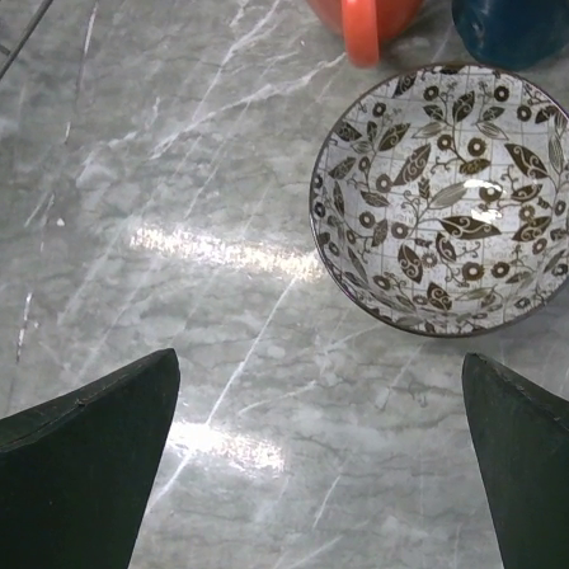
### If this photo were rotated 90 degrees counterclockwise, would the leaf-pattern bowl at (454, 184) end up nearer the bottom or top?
Top

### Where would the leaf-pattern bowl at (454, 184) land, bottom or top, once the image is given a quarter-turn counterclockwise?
Top

